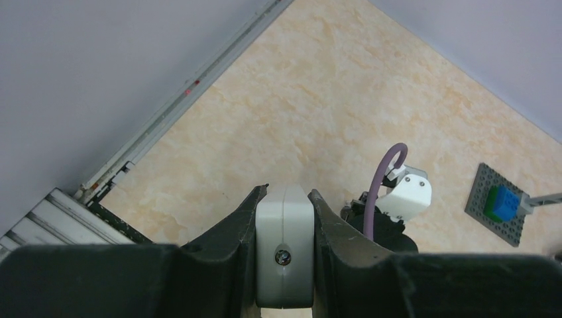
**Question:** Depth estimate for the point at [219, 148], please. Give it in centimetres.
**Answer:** The camera is 48.7 centimetres from the point at [219, 148].

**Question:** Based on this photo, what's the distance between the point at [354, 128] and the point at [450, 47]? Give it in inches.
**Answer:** Straight line: 14.3 inches.

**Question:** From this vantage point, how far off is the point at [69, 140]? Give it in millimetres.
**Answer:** The point at [69, 140] sits about 370 millimetres away.

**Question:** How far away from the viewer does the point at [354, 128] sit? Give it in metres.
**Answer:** I'd estimate 0.569 metres.

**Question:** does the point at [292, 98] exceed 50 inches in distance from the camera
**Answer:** No

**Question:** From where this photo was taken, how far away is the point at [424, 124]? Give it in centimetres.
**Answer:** I'd estimate 61.9 centimetres.

